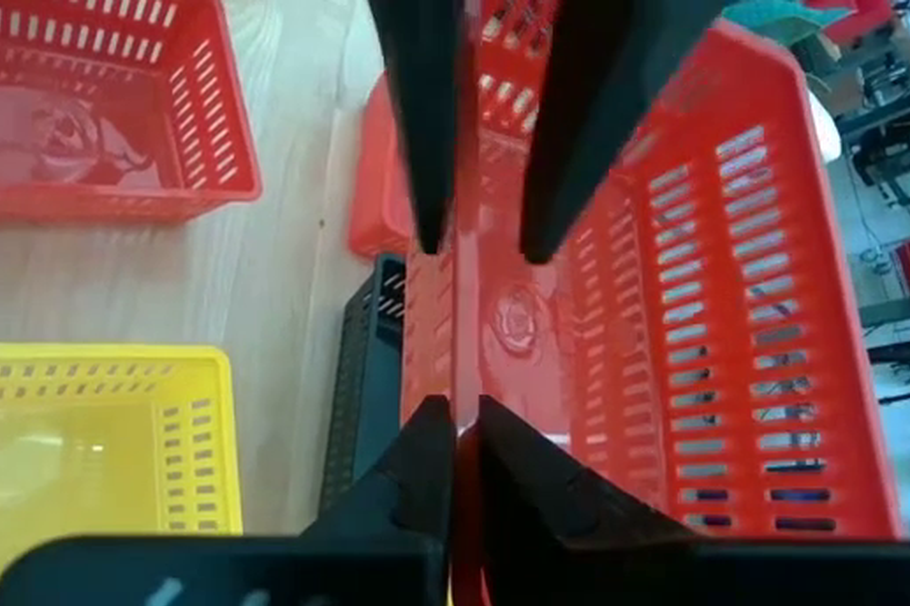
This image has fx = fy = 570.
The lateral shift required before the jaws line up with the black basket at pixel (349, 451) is 34 mm to the left.
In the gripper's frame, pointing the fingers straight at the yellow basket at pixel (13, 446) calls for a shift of 162 mm to the left and 68 mm down.
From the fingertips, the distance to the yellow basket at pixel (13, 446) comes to 199 mm.
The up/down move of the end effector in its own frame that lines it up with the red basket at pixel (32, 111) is 55 mm up.
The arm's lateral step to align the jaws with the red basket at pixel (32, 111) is 179 mm to the left.
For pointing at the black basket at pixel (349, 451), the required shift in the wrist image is down.
